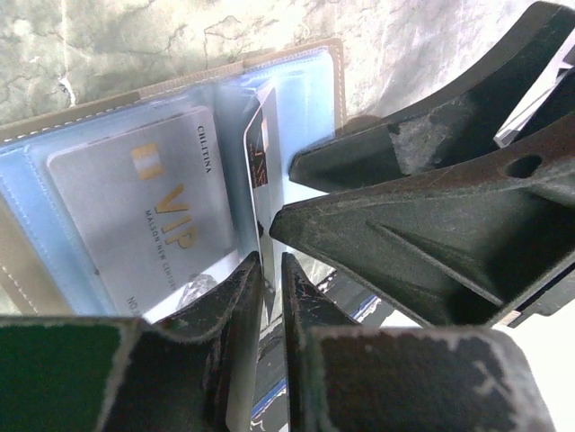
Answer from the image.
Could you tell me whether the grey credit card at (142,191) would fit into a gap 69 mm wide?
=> yes
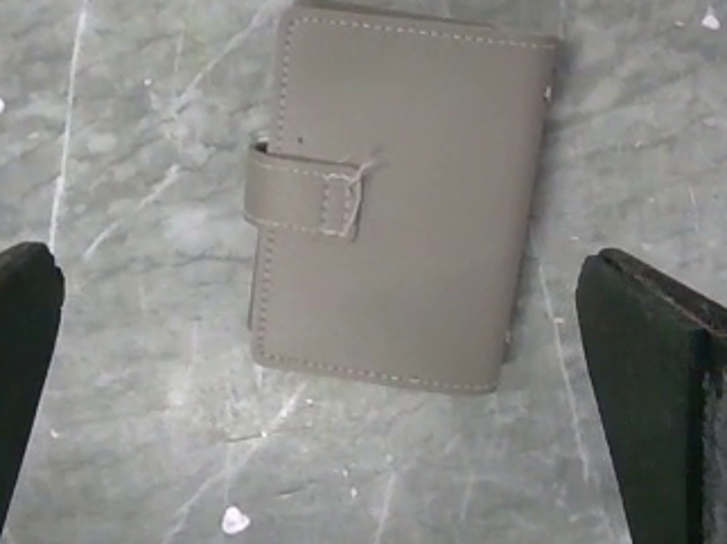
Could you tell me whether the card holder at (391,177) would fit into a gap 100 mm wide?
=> yes
